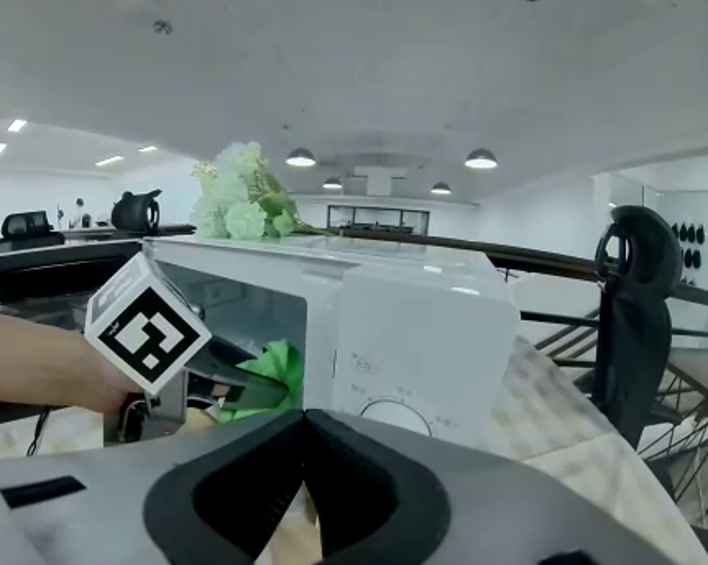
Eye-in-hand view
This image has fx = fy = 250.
farther from camera: pixel <168, 110> or the control panel at <409, 344>? -> pixel <168, 110>
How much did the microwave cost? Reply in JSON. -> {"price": null, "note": "The microwave's price can't be told from the photo."}
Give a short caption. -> Gripper reaching into a white microwave
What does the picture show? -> A hand holds a gripper with a black-and-white marker cube at an open white microwave containing something green, with pale flowers on top and a large room with office chairs behind.
